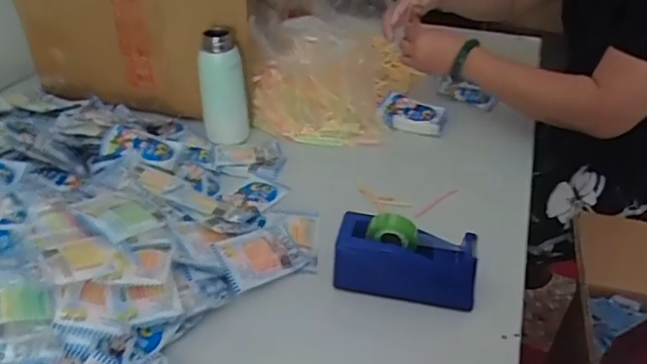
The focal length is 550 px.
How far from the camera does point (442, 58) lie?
2.907ft

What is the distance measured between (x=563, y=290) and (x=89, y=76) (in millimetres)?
1251

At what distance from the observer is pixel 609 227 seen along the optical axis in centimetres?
81.7

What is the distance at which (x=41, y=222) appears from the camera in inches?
21.71

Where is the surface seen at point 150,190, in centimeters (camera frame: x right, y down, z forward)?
(-20.9, 1.1, 66.1)

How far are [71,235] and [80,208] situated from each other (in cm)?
4.2

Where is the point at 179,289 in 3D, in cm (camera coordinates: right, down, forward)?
(-14.5, 10.8, 55.0)

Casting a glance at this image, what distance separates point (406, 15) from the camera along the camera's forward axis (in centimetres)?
89.8

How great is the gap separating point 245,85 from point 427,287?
16.80 inches

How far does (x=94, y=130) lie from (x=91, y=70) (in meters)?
0.18

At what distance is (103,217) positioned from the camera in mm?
574

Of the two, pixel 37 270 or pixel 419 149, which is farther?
pixel 419 149

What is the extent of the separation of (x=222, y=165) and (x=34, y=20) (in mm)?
400

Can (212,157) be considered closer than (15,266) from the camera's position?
No

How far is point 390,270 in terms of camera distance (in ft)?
1.87

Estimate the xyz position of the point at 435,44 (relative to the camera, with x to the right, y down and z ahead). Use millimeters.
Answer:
(177, -218, 862)

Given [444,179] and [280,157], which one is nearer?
[280,157]

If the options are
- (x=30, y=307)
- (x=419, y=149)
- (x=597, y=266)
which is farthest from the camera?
(x=419, y=149)

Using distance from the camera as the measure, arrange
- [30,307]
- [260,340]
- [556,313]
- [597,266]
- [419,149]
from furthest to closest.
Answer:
[556,313], [419,149], [597,266], [260,340], [30,307]

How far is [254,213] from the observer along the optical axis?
683 mm

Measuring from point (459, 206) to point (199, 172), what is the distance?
1.368ft

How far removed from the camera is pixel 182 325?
54.6cm

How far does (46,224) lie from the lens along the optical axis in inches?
21.67
